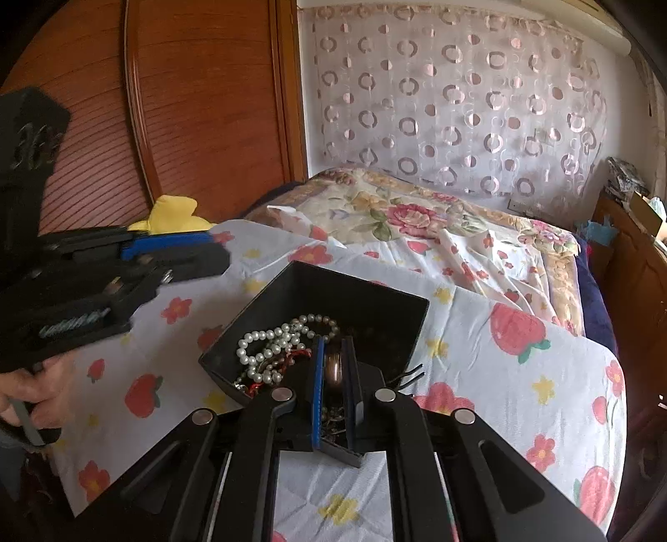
Relative to the camera, the point at (278, 441) sits at a depth of 6.4 centimeters.
The point at (203, 272) has a depth from the camera of 12.2 centimeters.
The point at (121, 201) appears at a camera distance of 58.7 centimeters.
